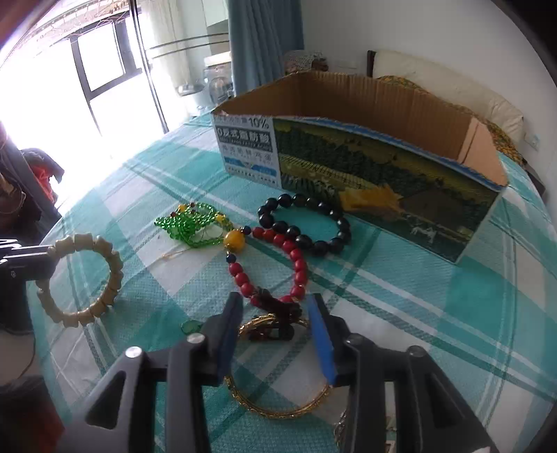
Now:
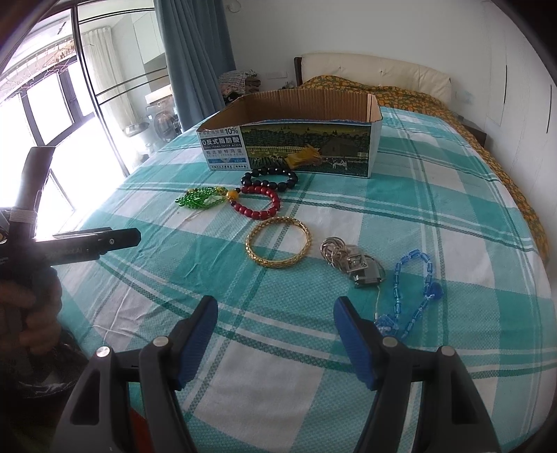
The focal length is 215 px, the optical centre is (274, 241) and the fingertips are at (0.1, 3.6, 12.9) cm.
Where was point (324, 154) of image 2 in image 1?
[406, 209]
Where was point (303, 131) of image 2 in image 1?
[384, 159]
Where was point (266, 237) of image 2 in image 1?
[260, 355]
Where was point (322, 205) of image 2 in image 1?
[376, 312]
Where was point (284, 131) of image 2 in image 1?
[350, 148]
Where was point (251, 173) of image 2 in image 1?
[278, 200]
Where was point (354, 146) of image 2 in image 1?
[460, 214]
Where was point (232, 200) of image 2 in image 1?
[230, 252]
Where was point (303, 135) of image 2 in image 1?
[382, 166]
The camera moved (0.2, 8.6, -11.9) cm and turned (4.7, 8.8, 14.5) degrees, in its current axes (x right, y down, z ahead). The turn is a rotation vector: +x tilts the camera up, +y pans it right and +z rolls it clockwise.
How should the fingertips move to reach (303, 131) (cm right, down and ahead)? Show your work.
In image 1: (384, 159)
Lens distortion: too large to triangulate
Depth by eye ≈ 25.8 cm
Right of the camera ≈ 3.8 cm
Down from the camera ≈ -14.6 cm
Offset = (right, down, depth) - fingertips = (3.8, -14.6, 25.8) - (0.1, 3.6, 12.9) = (3.7, -18.2, 12.9) cm
Would closing now pinch that exact spot? no
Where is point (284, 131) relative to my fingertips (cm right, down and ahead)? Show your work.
In image 1: (350, 148)
Lens distortion: too large to triangulate
Depth by eye ≈ 26.6 cm
Right of the camera ≈ 1.4 cm
Down from the camera ≈ -14.9 cm
Offset = (right, down, depth) - fingertips = (1.4, -14.9, 26.6) - (0.1, 3.6, 12.9) = (1.3, -18.5, 13.7) cm
Would closing now pinch that exact spot? no
